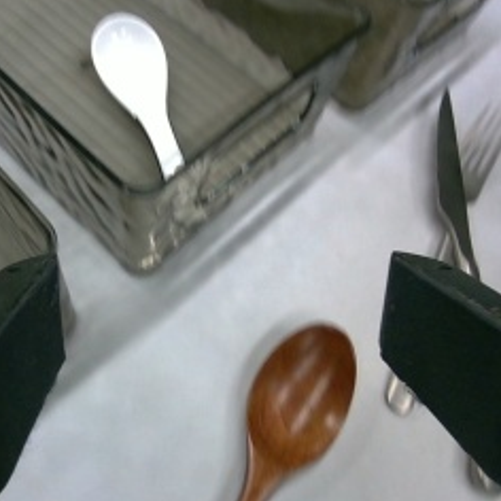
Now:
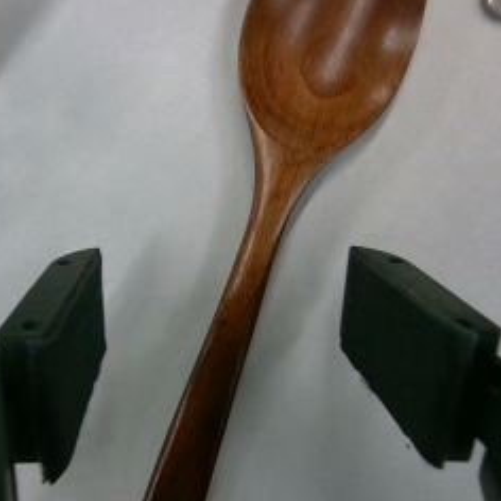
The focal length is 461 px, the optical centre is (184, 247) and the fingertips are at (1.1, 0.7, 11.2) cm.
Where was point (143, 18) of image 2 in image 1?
[196, 353]
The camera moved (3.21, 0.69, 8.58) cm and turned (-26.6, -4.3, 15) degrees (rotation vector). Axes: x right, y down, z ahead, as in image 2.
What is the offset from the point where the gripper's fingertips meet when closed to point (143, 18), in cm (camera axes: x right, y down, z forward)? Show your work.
In image 1: (196, 353)
Lens distortion: small
With the camera's turn undone = (196, 353) rotated by (26.6, 4.3, -15) degrees = (230, 126)
Parallax in y = 126 - 18 = 108 px
Pixels from centre = 126 - 247 = -121 px
Depth = (focal length * move down - pixels from centre * move ahead) / parallax = (461 * 0.69 - (-121) * 8.58) / 108 = (318.09 - (-1038.18)) / 108 = 1356.27 / 108 = 12.6 cm
Right of the camera = (x - centre x) * depth / focal length = (143 - 184) * 12.6 / 461 = -1.1 cm
Down from the camera = (y - centre y) * depth / focal length = (18 - 247) * 12.6 / 461 = -6.3 cm
From the fingertips = (right, down, depth) - fingertips = (-1.1, -6.3, 12.6) - (1.1, 0.7, 11.2) = (-2.2, -7.0, 1.4) cm
Would the fingertips close on that exact spot? no
